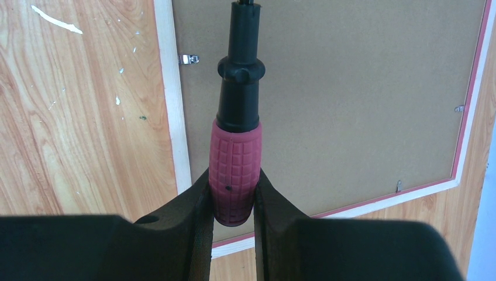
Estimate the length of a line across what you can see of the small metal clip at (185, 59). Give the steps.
Actual size ≈ 1.8 cm
Edges: (178, 59), (199, 59)
Apparent size = 199 - 178 = 21 px
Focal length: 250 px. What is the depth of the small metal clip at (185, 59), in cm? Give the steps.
Depth = focal length · actual size / apparent size = 250 · 1.8 / 21 = 21.4 cm
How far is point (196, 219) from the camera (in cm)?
8.5
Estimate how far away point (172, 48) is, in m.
0.213
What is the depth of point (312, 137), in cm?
28.8
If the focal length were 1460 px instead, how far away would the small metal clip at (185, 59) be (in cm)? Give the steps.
Depth = focal length · actual size / apparent size = 1460 · 1.8 / 21 = 125.1 cm
